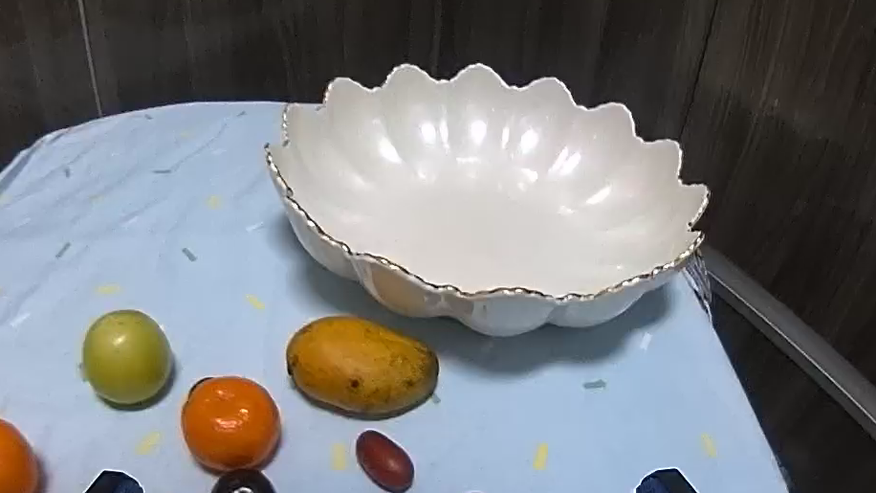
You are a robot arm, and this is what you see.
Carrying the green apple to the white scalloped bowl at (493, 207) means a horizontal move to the right in the frame.
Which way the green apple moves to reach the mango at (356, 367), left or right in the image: right.
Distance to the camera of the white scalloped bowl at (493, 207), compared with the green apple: farther.
